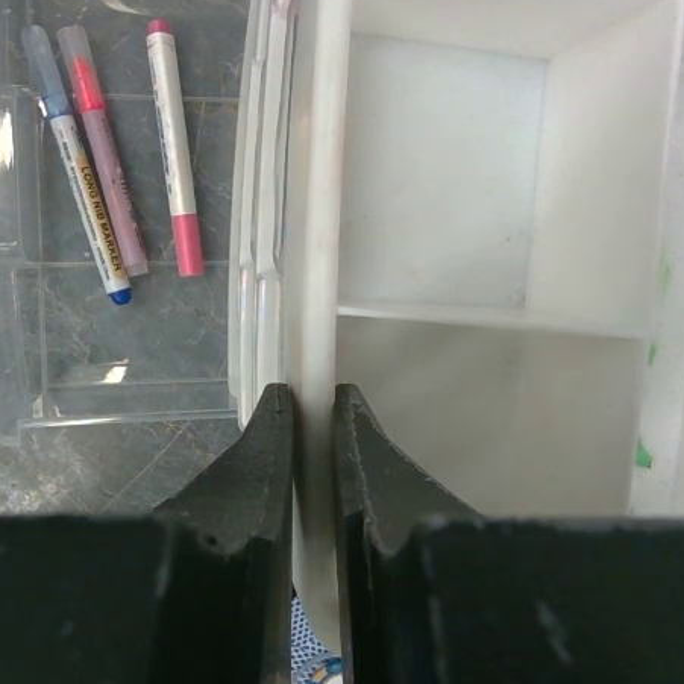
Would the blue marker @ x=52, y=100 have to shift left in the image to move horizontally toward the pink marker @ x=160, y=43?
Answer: no
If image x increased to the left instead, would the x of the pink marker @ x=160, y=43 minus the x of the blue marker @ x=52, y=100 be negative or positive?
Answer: negative
